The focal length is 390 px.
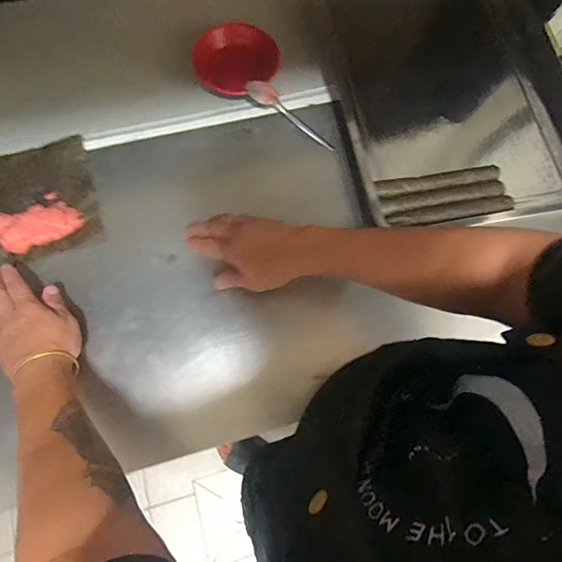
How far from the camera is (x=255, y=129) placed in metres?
0.629

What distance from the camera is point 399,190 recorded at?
0.595m

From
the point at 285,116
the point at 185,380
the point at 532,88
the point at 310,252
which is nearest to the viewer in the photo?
the point at 310,252

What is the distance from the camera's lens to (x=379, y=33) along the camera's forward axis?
2.665ft

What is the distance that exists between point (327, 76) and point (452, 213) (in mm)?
323

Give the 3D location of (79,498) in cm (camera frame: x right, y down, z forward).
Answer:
(-16.5, 17.9, 32.3)

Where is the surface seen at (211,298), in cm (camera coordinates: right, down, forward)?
(-10.0, 2.4, 56.0)

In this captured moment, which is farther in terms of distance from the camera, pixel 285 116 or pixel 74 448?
pixel 285 116

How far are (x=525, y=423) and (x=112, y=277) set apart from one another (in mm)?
531

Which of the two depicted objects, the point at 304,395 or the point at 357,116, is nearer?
the point at 304,395

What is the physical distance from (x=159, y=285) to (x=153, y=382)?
0.136 m

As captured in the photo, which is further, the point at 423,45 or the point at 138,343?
the point at 423,45

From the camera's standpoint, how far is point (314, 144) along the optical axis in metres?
0.633

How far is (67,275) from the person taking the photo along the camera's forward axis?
0.571 m

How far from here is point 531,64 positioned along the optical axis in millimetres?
681

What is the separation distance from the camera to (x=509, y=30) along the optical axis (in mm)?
687

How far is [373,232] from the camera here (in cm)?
44.6

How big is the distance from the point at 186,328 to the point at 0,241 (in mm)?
291

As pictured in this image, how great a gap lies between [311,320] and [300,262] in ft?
0.363

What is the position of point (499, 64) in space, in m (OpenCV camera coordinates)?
(0.403, -0.400, 0.725)

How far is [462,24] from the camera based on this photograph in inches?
29.14

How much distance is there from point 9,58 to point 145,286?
1.715ft

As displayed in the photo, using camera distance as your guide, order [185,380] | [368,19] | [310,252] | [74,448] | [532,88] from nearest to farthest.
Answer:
[74,448] < [310,252] < [185,380] < [532,88] < [368,19]
